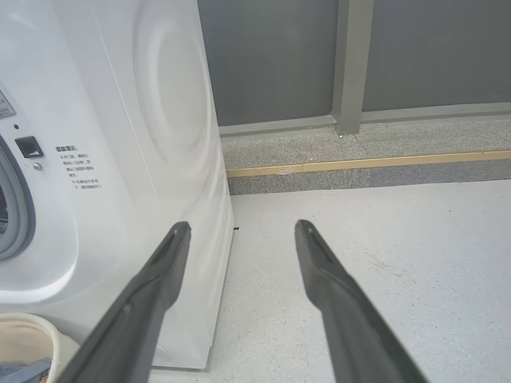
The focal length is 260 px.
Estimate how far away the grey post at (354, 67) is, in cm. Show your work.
Actual span ~ 11.2 cm
Edges: (334, 66), (367, 68)
Apparent span = sqrt((367 - 334)**2 + (68 - 66)**2) = 33 px
Depth = focal length * actual span / apparent span = 260 * 11.2 / 33 = 88.2 cm
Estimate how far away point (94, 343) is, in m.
0.060
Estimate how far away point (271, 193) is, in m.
0.981
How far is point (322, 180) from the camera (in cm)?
93.9
